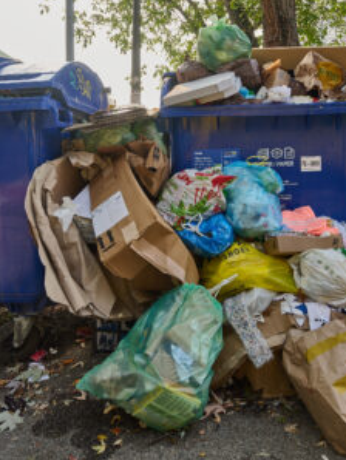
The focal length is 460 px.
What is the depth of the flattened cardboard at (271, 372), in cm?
215.4
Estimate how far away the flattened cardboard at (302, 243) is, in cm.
239.3
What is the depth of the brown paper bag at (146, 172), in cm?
261.3
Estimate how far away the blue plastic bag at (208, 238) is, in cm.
242.2
